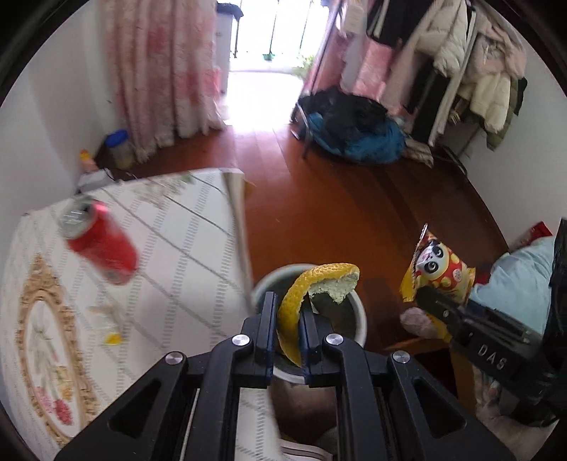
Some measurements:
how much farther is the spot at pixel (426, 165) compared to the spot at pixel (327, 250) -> 0.528 m
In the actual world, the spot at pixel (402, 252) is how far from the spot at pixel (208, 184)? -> 0.855 m
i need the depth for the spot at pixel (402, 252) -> 0.865 m
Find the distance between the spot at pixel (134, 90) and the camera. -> 0.591 m
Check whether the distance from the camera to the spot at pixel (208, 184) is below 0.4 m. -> Yes
